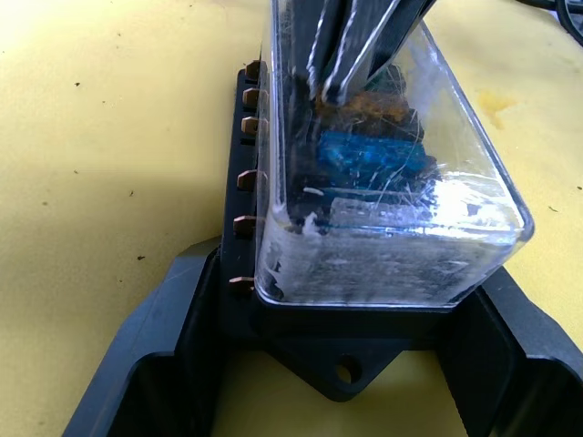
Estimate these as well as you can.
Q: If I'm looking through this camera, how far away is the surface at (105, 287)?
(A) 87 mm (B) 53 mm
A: A
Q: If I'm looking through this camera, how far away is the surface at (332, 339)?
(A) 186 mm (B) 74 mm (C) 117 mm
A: B
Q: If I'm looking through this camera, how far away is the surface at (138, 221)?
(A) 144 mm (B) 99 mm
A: B
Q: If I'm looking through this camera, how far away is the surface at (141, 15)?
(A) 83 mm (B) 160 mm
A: B
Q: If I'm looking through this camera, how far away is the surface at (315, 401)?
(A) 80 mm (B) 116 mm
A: A
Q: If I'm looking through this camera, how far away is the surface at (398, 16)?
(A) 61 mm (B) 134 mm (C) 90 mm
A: A
